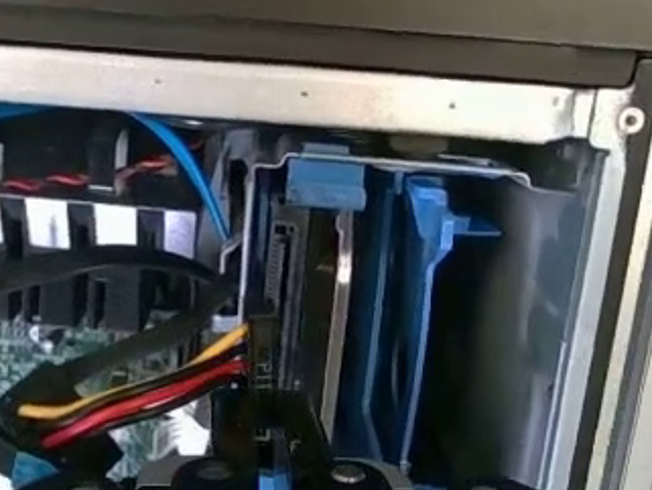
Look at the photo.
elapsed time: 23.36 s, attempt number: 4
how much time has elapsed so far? 23.36 s have elapsed.
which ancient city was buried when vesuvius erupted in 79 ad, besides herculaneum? pompeii
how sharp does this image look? it's a bit soft and blurry, without much fine detail.
distance camera the drive cage @ (539, 289)
Measure in metres. Format: JSON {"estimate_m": 0.204}
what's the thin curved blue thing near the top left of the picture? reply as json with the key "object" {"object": "blue cable"}
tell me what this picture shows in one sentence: it's a close-up of the inside of an open computer case, with a metal drive bay, some plastic brackets, wiring and part of a circuit board.
